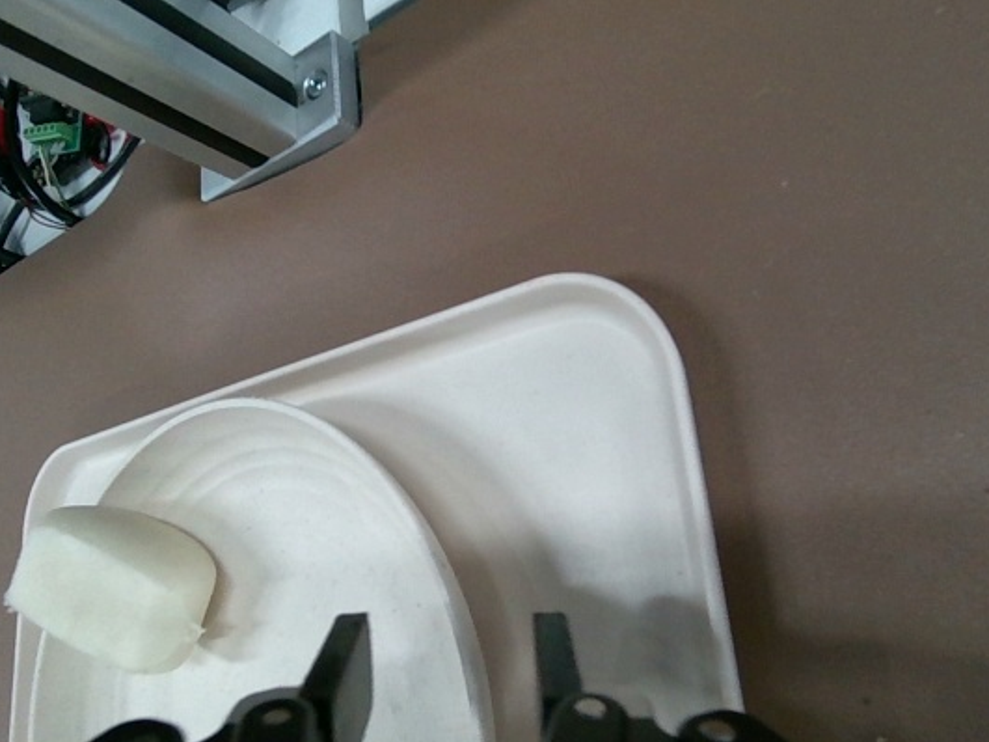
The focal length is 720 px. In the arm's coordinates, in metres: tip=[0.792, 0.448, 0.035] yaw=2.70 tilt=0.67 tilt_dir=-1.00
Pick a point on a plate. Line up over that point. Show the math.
Plate: at (315, 535)
Spot straight below the gripper: (517, 637)
Gap right in the picture ≈ -0.073 m
Gap up in the picture ≈ 0.028 m
Picture right, in the arm's axes = (cos(yaw), sin(yaw)) = (cos(2.70), sin(2.70)) = (-0.904, 0.427)
Picture up, in the arm's axes = (-sin(yaw), cos(yaw)) = (-0.427, -0.904)
Move = gap right × picture right + gap up × picture up = -0.073 × (-0.904, 0.427) + 0.028 × (-0.427, -0.904) = (0.054, -0.056) m
Target = tip + move = (0.792, 0.448) + (0.054, -0.056) = (0.846, 0.392) m
Distance to move = √(0.054² + (-0.056)²) = 0.078 m
Already lined up (within 0.02 m)? 0.078 ≥ 0.02, so no
